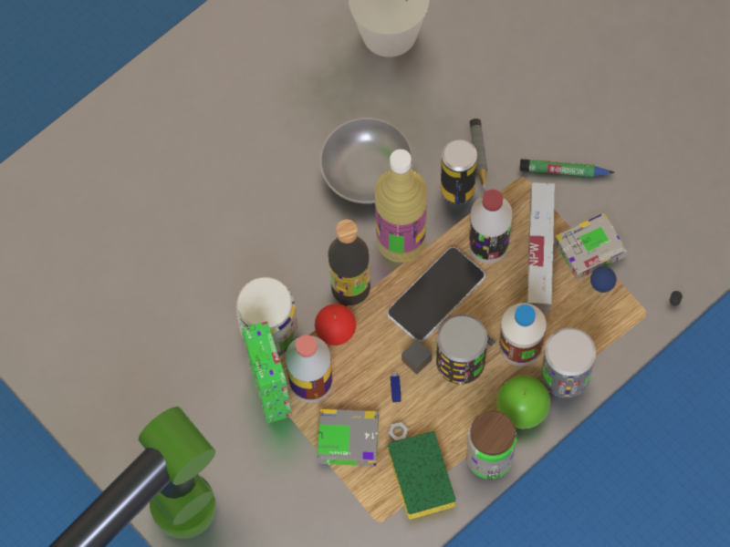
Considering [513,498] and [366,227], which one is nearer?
[366,227]

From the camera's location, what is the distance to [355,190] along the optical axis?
132.24 inches

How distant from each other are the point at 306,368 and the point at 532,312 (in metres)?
0.338

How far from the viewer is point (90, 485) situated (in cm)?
394.0

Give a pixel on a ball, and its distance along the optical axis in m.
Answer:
(603, 279), 3.260 m

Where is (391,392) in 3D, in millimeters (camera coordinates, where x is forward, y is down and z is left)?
(3236, 178, -40)

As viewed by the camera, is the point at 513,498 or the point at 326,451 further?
the point at 513,498

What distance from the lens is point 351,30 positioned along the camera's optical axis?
3466mm

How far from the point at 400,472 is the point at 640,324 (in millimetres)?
438

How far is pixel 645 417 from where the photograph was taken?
396.6 centimetres

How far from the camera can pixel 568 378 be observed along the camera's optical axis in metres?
3.147

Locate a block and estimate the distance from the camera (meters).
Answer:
(416, 356), 3.227 meters

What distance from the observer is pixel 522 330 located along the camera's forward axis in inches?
124.05

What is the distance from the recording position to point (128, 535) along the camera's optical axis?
3.904 metres

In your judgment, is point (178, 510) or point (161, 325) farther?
point (161, 325)

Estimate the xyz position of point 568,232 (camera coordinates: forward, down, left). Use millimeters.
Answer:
(3303, -63, -311)

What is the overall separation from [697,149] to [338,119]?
563mm

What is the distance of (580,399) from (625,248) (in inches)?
9.67

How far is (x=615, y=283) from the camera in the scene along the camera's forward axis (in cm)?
327.2
